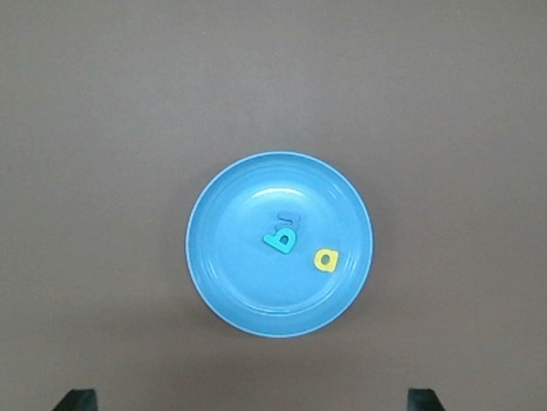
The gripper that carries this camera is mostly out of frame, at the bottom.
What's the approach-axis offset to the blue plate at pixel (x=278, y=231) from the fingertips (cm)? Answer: 40.3 centimetres
